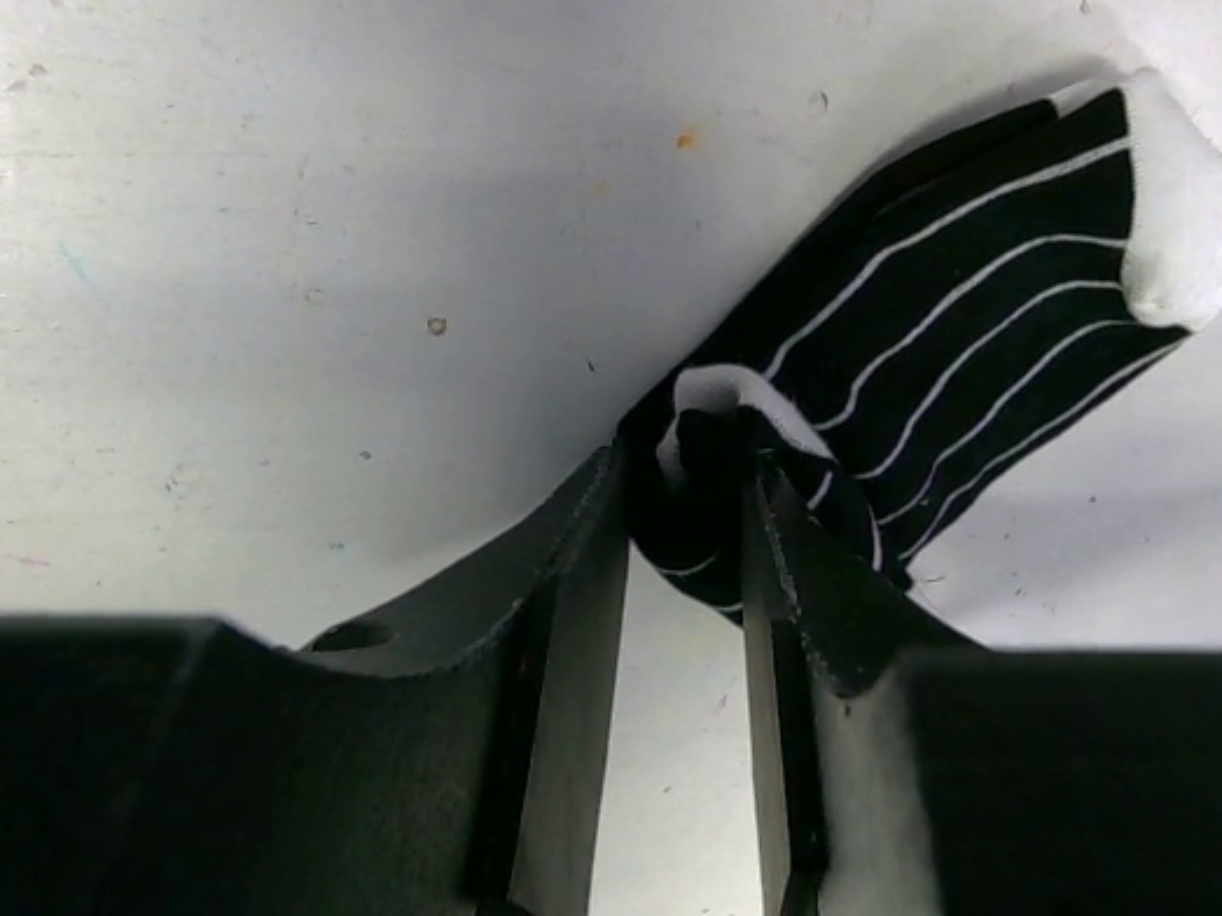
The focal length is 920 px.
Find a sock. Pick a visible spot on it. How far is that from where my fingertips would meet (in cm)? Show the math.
Where the fingertips would meet: at (684, 470), depth: about 14.9 cm
Sock: at (1012, 272), depth: about 15.3 cm
Ahead = object depth - fingertip depth = 15.3 - 14.9 = 0.4 cm
Right of the fingertips: about 5.5 cm
Down from the fingertips: about -3.3 cm
Total distance = sqrt(ahead^2 + right^2 + down^2) = sqrt(0.4^2 + 5.5^2 + (-3.3)^2) = 6.4 cm
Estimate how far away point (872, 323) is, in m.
0.150
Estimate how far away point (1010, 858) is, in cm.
3.0
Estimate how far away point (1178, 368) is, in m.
0.219
